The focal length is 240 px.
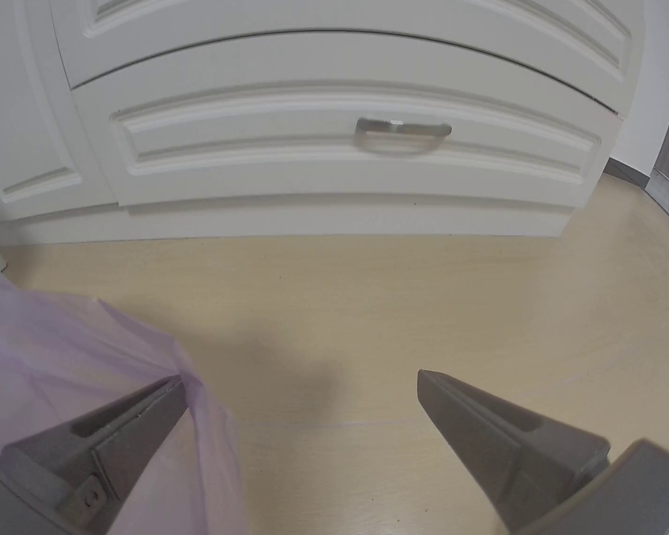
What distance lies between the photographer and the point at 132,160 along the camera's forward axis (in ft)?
0.768

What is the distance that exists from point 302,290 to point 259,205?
0.132m

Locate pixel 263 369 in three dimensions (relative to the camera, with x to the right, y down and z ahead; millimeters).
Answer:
(-69, 104, 230)

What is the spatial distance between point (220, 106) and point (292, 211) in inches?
6.46

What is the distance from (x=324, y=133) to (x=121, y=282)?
1.162 feet

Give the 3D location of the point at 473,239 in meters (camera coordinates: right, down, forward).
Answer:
(0.237, -0.046, 0.391)

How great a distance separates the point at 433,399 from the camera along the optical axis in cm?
8.7

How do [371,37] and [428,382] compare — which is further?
[371,37]

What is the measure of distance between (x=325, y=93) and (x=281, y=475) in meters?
0.358

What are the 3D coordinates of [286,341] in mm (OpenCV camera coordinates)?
(-50, 80, 253)

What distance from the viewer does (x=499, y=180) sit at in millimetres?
305

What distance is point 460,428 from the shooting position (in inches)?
2.74

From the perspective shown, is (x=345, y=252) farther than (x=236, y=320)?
Yes

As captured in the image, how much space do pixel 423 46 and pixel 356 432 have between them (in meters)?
0.369

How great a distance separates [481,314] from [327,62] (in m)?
0.335

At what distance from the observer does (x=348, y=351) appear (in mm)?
252

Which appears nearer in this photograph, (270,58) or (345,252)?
(270,58)

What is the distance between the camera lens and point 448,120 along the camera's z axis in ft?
0.798

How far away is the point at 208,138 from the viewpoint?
234 millimetres

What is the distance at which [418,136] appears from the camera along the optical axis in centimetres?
25.4

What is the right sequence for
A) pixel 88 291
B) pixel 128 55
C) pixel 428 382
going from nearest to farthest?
pixel 428 382 < pixel 128 55 < pixel 88 291

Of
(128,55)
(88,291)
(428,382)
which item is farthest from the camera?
(88,291)

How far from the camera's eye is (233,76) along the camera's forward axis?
0.190 meters
